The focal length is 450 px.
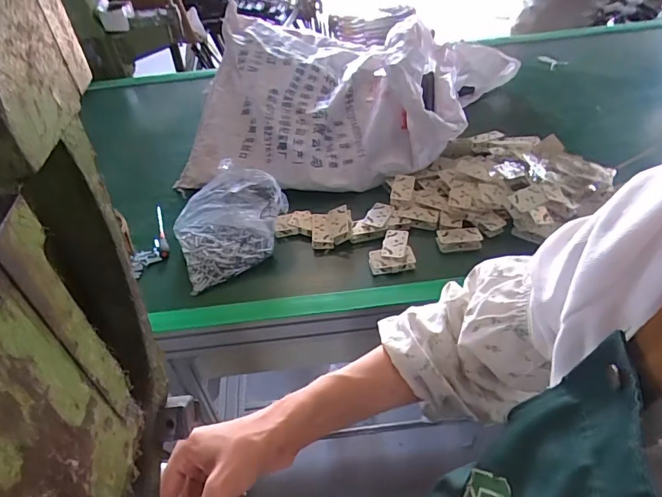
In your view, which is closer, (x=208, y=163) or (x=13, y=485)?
(x=13, y=485)

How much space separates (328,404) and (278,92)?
33.05 inches

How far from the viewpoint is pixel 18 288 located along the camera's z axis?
13.6 cm

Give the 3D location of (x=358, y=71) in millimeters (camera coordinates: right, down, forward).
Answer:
(68, -451, 1153)

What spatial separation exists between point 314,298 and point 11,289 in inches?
25.63

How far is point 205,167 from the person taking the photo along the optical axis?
3.453 feet

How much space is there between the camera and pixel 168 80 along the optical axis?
167.5cm

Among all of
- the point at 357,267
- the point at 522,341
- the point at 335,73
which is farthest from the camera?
the point at 335,73

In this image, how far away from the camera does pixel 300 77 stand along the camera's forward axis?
42.69 inches

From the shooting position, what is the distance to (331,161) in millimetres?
1009

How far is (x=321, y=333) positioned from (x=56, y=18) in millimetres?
678

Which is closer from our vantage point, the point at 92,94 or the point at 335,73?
the point at 335,73

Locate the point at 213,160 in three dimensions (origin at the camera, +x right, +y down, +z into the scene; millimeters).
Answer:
(-277, -208, 1057)

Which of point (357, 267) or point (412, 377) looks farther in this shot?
point (357, 267)

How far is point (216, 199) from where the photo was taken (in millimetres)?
899

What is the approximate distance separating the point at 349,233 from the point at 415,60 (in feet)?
1.424

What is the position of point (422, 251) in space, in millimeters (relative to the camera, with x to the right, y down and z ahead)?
(175, 5, 868)

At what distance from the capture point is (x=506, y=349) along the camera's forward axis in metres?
0.351

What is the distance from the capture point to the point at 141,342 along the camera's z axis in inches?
9.47

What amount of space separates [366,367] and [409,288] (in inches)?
15.62

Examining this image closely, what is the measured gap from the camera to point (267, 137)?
1012 mm

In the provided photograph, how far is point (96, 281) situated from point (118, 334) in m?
0.031

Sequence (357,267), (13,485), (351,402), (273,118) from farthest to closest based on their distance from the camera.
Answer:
(273,118), (357,267), (351,402), (13,485)
